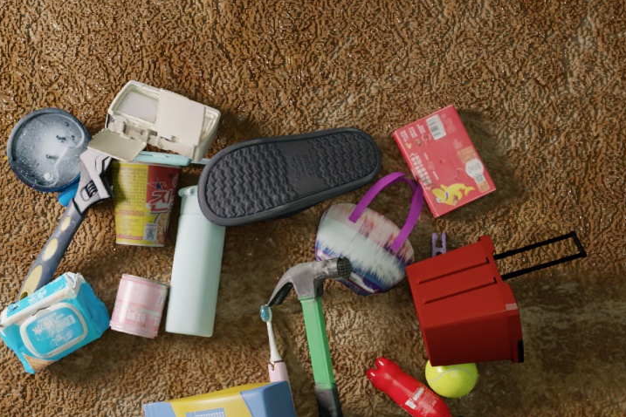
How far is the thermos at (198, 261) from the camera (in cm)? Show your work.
Edges: (197, 185), (182, 334)
Physical span across the line of sight ≈ 20.4 cm
Span in pixels = √((197 − 182)² + (334 − 185)²) = 150 px
Focal length ≈ 800 px
Depth = focal length × physical span / span in pixels = 800 × 20.4 / 150 = 108.8 cm
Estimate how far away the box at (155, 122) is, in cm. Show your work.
Edges: (108, 110), (208, 148)
Physical span across the line of sight ≈ 14.2 cm
Span in pixels = √((208 − 108)² + (148 − 110)²) = 107 px
Depth = focal length × physical span / span in pixels = 800 × 14.2 / 107 = 106.2 cm
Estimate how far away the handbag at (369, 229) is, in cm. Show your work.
Edges: (383, 177), (383, 292)
Physical span across the line of sight ≈ 15.6 cm
Span in pixels = 292 − 177 = 115 px
Depth = focal length × physical span / span in pixels = 800 × 15.6 / 115 = 108.5 cm
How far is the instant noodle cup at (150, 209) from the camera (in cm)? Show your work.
Edges: (145, 163), (145, 246)
Physical span across the line of sight ≈ 11.4 cm
Span in pixels = 246 − 163 = 83 px
Depth = focal length × physical span / span in pixels = 800 × 11.4 / 83 = 109.9 cm
